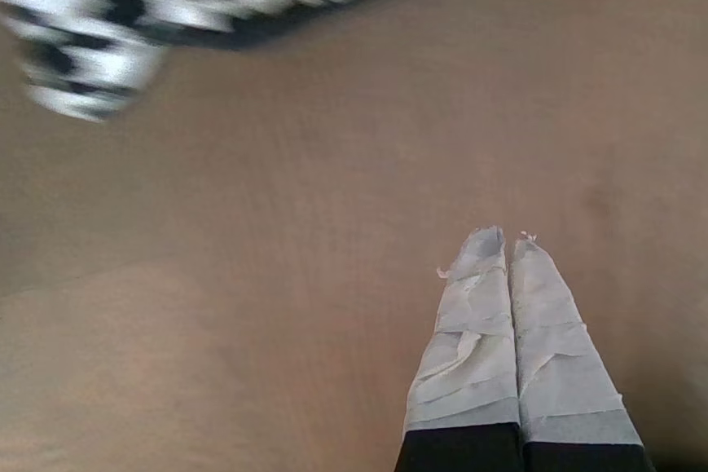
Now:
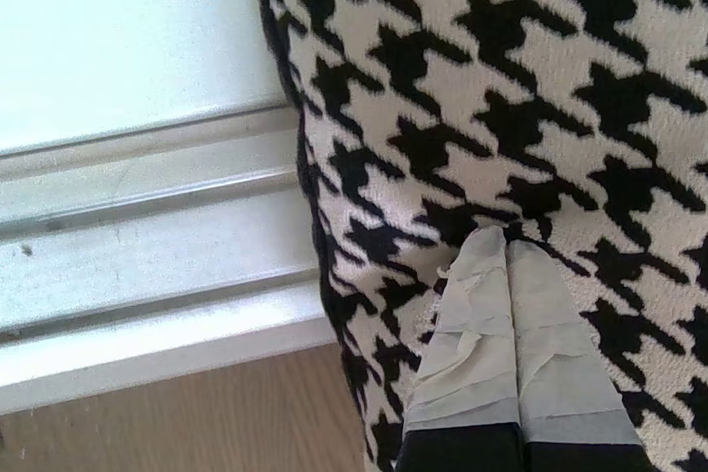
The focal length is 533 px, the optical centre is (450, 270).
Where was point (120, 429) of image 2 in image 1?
out of view
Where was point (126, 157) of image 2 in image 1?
out of view
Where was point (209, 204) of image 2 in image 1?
out of view
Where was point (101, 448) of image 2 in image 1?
out of view
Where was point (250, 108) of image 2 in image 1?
out of view
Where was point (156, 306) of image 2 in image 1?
out of view
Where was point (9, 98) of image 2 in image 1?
out of view
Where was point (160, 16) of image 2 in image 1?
out of view
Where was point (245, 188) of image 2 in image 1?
out of view
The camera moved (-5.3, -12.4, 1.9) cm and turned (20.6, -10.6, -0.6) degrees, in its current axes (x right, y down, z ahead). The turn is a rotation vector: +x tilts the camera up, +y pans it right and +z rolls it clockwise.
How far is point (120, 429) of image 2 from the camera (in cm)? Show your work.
In image 1: out of view, so can't triangulate
Depth by eye ≈ 27.9 cm
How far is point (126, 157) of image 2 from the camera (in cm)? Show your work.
In image 1: out of view, so can't triangulate
Depth by eye ≈ 20.6 cm
